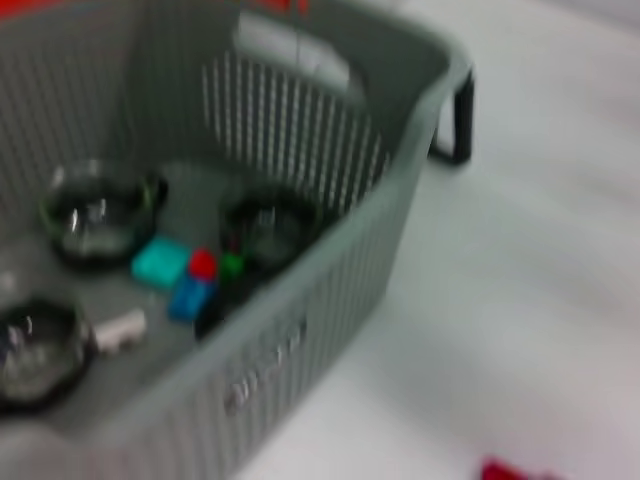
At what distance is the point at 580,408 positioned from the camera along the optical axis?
0.391m

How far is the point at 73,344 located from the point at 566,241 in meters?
0.376

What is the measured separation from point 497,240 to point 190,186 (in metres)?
0.255

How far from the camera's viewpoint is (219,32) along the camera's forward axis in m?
0.425

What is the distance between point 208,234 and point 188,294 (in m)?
0.069

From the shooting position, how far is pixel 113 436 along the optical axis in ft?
0.641

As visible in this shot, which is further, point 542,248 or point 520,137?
point 520,137

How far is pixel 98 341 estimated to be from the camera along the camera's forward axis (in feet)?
1.271

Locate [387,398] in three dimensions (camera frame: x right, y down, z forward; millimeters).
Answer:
(47, 98, 386)

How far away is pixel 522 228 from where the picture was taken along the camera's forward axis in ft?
1.652

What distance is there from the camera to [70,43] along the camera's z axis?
1.304 ft

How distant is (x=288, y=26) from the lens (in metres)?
0.391

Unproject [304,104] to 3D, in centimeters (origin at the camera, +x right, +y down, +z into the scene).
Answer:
(-0.6, -9.7, 42.3)

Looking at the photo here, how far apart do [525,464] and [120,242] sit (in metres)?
0.299

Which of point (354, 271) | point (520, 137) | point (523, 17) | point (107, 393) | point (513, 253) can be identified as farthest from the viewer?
point (523, 17)

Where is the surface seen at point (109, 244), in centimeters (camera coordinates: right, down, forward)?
(-14.2, 0.0, 42.6)

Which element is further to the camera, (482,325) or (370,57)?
(482,325)

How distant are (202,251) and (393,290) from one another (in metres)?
0.142

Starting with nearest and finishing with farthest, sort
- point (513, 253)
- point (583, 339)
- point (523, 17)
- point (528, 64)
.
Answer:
point (583, 339) < point (513, 253) < point (528, 64) < point (523, 17)

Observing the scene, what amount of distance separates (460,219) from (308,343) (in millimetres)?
237

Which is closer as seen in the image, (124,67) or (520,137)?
(124,67)

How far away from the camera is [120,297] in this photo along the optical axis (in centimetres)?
42.7

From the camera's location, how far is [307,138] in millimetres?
438
